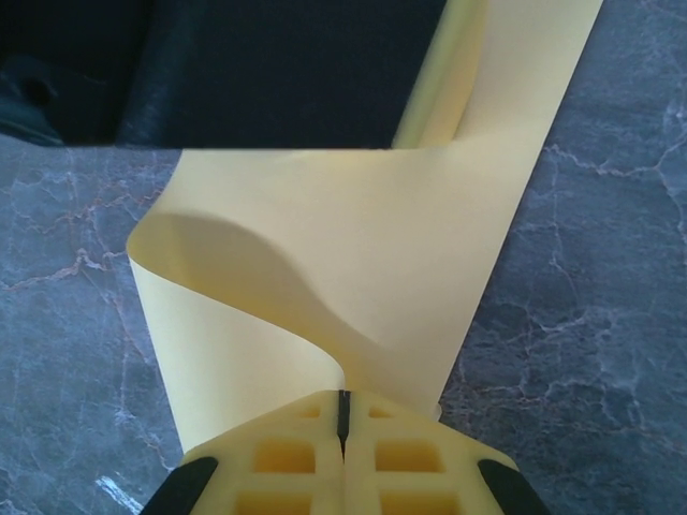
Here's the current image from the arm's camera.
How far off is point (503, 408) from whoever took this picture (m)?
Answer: ~0.091 m
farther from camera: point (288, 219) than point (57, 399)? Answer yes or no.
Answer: no
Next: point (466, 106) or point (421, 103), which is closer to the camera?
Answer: point (421, 103)
